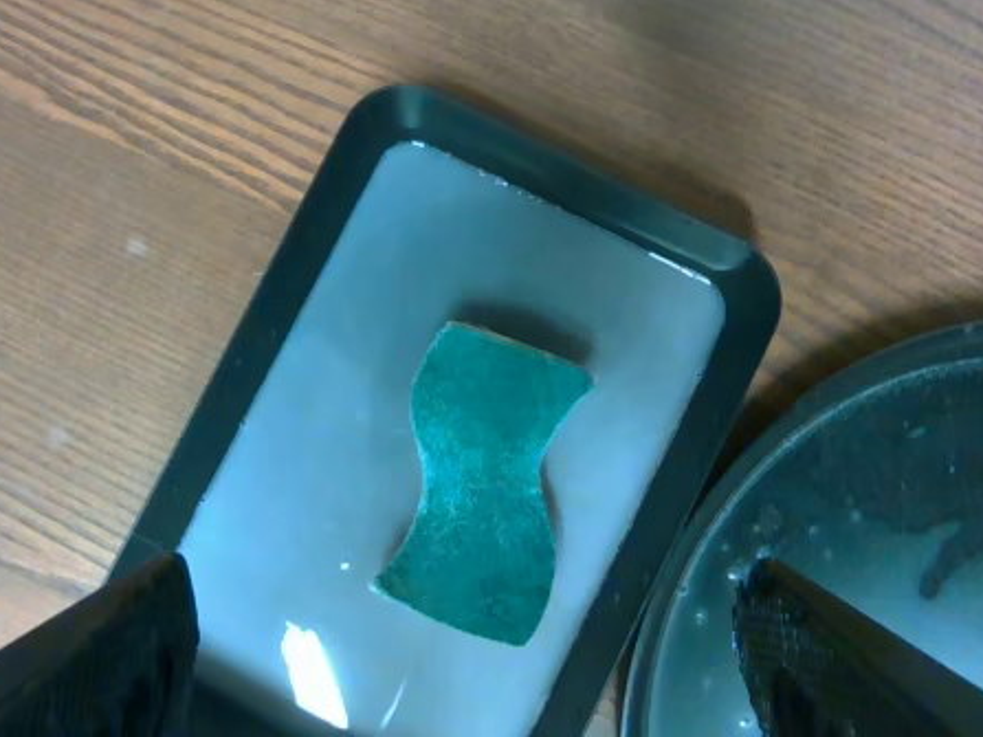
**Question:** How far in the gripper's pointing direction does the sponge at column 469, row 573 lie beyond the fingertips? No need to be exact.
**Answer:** 0.14 metres

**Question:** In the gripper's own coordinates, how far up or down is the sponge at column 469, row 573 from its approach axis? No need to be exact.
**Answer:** down: 0.13 metres

